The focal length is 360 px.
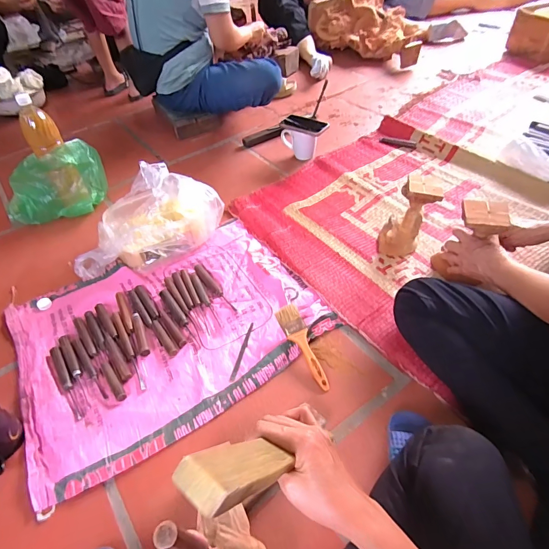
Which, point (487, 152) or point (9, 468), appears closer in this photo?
point (9, 468)

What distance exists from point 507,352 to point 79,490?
71.1 centimetres

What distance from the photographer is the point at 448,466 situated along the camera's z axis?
449mm

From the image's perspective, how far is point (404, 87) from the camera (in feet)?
5.07

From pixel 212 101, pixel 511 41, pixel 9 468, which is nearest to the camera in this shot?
pixel 9 468

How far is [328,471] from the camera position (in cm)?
33.3

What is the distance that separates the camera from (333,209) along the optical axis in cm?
103.3

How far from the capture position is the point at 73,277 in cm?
91.0

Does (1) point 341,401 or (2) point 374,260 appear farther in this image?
(2) point 374,260

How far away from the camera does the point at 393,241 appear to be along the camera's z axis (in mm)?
871

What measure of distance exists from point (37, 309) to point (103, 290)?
0.16m

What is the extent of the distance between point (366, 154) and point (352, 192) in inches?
8.04

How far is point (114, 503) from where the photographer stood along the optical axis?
0.55m

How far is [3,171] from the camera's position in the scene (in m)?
1.29

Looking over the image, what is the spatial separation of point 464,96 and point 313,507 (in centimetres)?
155.1

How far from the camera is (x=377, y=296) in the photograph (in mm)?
806

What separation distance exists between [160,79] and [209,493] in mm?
1394

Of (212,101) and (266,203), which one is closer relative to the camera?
(266,203)

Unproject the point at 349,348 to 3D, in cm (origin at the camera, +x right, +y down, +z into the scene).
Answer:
(14.8, 14.8, 72.7)

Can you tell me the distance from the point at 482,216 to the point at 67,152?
103.3cm

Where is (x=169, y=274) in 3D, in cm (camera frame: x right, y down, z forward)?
(-25.9, 0.2, 88.3)

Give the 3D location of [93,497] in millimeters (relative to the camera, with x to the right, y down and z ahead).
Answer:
(-291, 358, 560)

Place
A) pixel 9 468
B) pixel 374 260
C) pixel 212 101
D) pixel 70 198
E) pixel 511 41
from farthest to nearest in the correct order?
pixel 511 41
pixel 212 101
pixel 70 198
pixel 374 260
pixel 9 468
